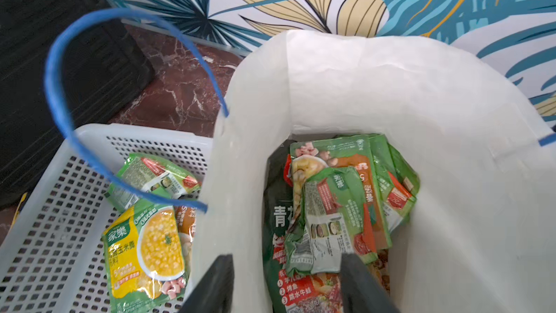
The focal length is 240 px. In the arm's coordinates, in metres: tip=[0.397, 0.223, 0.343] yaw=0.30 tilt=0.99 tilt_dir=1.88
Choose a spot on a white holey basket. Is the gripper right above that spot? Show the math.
White holey basket: pixel (45, 215)
Where the gripper would land: (289, 275)
Offset right in the image ≈ -0.351 m
Offset up in the image ≈ 0.066 m
Image right, in the arm's axes = (cos(yaw), sin(yaw)) = (cos(0.30), sin(0.30)) = (0.955, 0.296)
Image up, in the arm's axes = (-sin(yaw), cos(yaw)) = (-0.296, 0.955)
Move = offset right × image right + offset up × image up = -0.351 × (0.955, 0.296) + 0.066 × (-0.296, 0.955) = (-0.355, -0.041) m
New position = tip + move = (0.397, 0.223) + (-0.355, -0.041) = (0.042, 0.182) m
Distance to move = √((-0.355)² + (-0.041)²) = 0.357 m
Lined up (within 0.02 m)? 0.357 ≥ 0.02, so no
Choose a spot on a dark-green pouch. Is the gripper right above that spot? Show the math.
Dark-green pouch: pixel (275, 215)
Where the gripper would land: (289, 275)
Offset right in the image ≈ -0.019 m
Offset up in the image ≈ 0.070 m
Image right, in the arm's axes = (cos(yaw), sin(yaw)) = (cos(0.30), sin(0.30)) = (0.955, 0.296)
Image up, in the arm's axes = (-sin(yaw), cos(yaw)) = (-0.296, 0.955)
Move = offset right × image right + offset up × image up = -0.019 × (0.955, 0.296) + 0.070 × (-0.296, 0.955) = (-0.039, 0.061) m
New position = tip + move = (0.397, 0.223) + (-0.039, 0.061) = (0.358, 0.284) m
Distance to move = √((-0.039)² + 0.061²) = 0.072 m
Lined up (within 0.02 m)? 0.072 ≥ 0.02, so no
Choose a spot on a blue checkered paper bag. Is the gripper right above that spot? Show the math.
Blue checkered paper bag: pixel (465, 142)
Where the gripper would land: (289, 275)
Offset right in the image ≈ 0.182 m
Offset up in the image ≈ 0.112 m
Image right, in the arm's axes = (cos(yaw), sin(yaw)) = (cos(0.30), sin(0.30)) = (0.955, 0.296)
Image up, in the arm's axes = (-sin(yaw), cos(yaw)) = (-0.296, 0.955)
Move = offset right × image right + offset up × image up = 0.182 × (0.955, 0.296) + 0.112 × (-0.296, 0.955) = (0.141, 0.161) m
New position = tip + move = (0.397, 0.223) + (0.141, 0.161) = (0.538, 0.384) m
Distance to move = √(0.141² + 0.161²) = 0.214 m
Lined up (within 0.02 m)? 0.214 ≥ 0.02, so no
